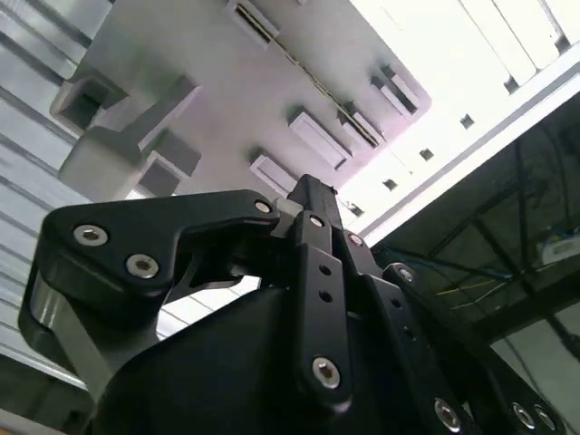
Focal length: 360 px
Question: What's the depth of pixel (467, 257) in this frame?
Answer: 54.8 inches

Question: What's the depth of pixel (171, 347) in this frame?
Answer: 2.5 inches

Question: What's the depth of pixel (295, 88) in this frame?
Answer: 10.7 inches

